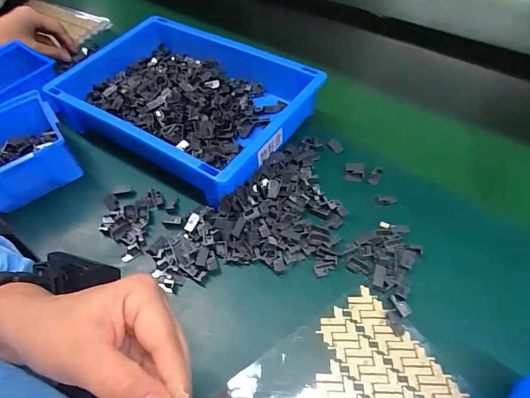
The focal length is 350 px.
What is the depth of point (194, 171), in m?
0.434
